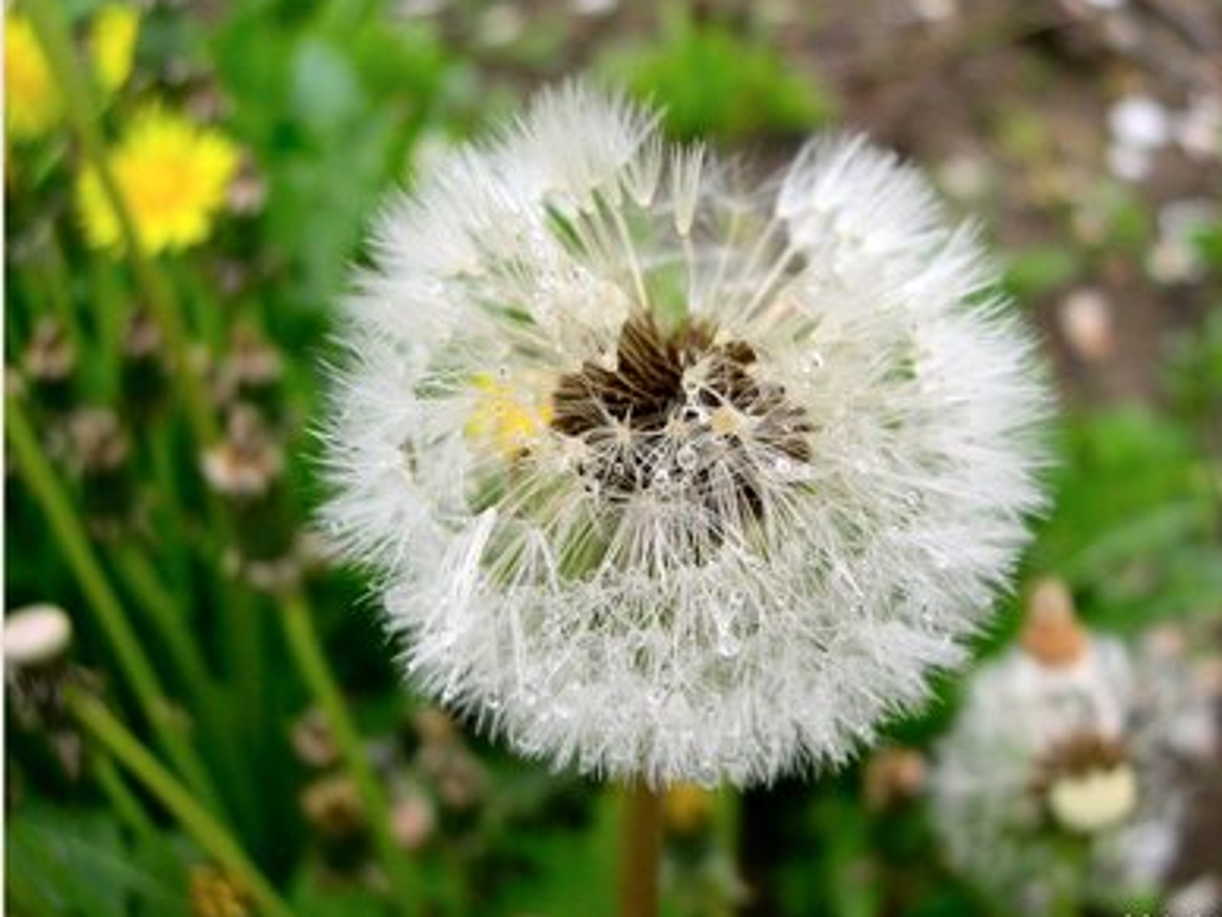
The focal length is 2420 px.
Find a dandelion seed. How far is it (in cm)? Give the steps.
Location: (678, 445)
Edges: (344, 338), (1018, 546)
Size in the image = sqrt((1018 - 344)^2 + (546 - 338)^2) = 705 px
True size ≈ 4.7 cm
Distance = focal length * true size / size in the image = 2420 * 4.7 / 705 = 16.1 cm
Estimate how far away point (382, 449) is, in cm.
16.2
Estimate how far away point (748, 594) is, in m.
0.157
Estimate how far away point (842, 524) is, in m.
0.160
